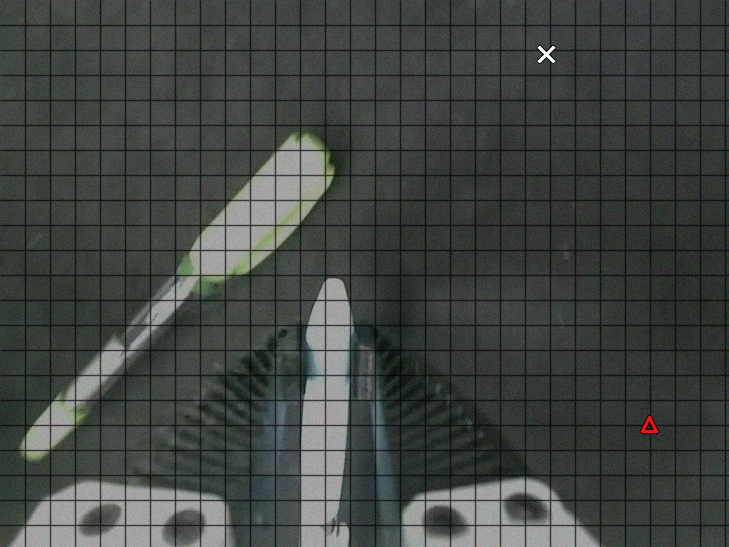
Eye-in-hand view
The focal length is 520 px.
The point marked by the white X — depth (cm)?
10.7
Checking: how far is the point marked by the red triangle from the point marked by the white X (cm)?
11.3
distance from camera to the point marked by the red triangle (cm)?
15.4
